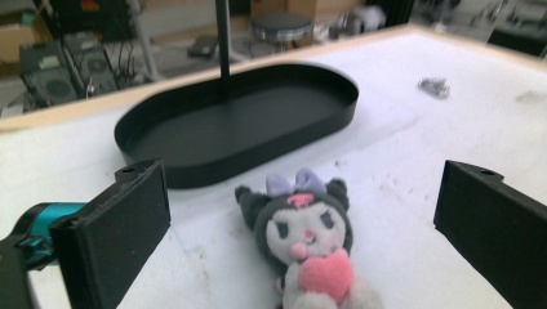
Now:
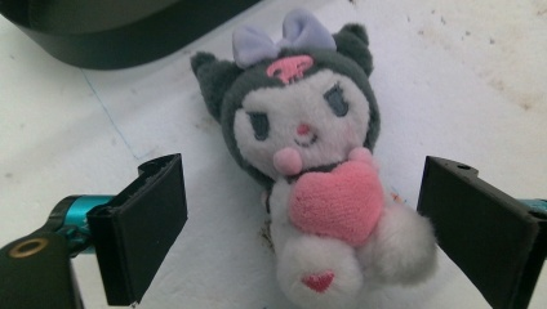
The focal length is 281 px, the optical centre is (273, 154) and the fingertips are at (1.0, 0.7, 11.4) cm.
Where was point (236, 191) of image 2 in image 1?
[257, 280]
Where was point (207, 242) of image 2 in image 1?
out of view
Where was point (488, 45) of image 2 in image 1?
[424, 200]
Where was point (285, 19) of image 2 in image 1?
[298, 173]
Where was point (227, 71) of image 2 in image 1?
[260, 199]
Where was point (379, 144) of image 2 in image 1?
[353, 252]
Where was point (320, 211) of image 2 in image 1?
[317, 276]
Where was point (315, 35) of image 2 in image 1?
[315, 184]
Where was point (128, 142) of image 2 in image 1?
[180, 239]
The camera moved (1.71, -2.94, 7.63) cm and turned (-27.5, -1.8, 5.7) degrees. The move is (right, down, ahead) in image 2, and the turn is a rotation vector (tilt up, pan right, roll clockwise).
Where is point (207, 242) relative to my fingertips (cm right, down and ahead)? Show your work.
Match in image 1: out of view, so can't triangulate
Depth ≈ 13.5 cm
Right of the camera = (x - centre x) * depth / focal length = (207 - 273) * 13.5 / 281 = -3.2 cm
Down from the camera = (y - centre y) * depth / focal length = (242 - 154) * 13.5 / 281 = 4.2 cm
Offset = (right, down, depth) - fingertips = (-3.2, 4.2, 13.5) - (1.0, 0.7, 11.4) = (-4.2, 3.5, 2.1) cm
Between the fingers? no
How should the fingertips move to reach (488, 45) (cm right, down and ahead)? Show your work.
Match in image 1: (424, 200)
Lens distortion: small
Corrected for the turn = (424, 200) rotated by (27.5, 1.8, -5.7) degrees = (441, 44)
Shift in x = 441 - 488 = -47 px
Pixels from centre = 441 - 273 = 168 px
Depth = (focal length * move right - pixels from centre * move ahead) / shift = (281 * 1.71 - 168 * 7.63) / (-47) = (480.51 - 1281.84) / (-47) = -801.33 / (-47) = 17.0 cm
Right of the camera ≈ 13.2 cm
Down from the camera ≈ -6.7 cm
Offset = (right, down, depth) - fingertips = (13.2, -6.7, 17.0) - (1.0, 0.7, 11.4) = (12.2, -7.4, 5.6) cm
Between the fingers? no
